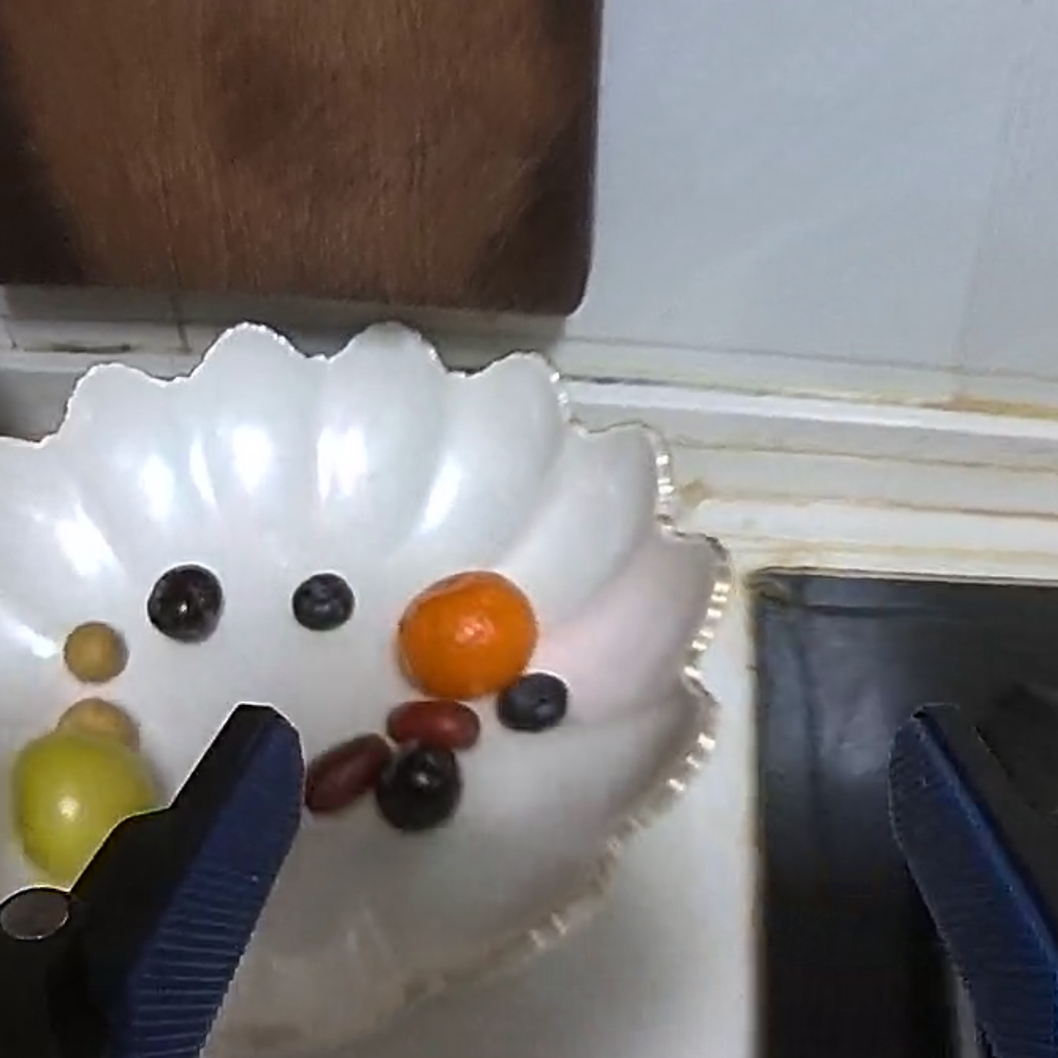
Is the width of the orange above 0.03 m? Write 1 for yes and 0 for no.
1
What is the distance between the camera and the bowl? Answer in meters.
0.384
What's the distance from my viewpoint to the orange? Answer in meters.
0.300
